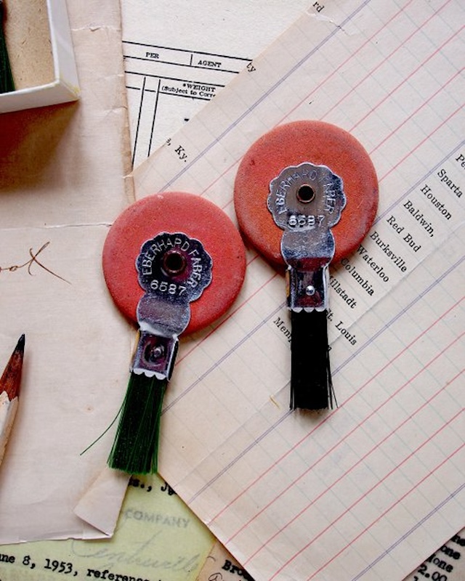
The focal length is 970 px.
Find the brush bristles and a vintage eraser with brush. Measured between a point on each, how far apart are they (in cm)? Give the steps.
Brush bristles: at (139, 426), depth ≈ 28.2 cm
Vintage eraser with brush: at (306, 229), depth ≈ 27.7 cm
Difference across the image ≈ 7.4 cm
Depth difference = 28.2 - 27.7 = 0.5 cm
Distance = √(difference across the image² + depth difference²) = √(7.4² + 0.5²) = 7.4 cm
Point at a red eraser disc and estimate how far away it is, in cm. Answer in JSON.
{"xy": [296, 153], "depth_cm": 27.8}
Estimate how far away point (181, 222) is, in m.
0.281
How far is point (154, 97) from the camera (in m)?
0.289
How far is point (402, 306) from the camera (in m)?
0.282
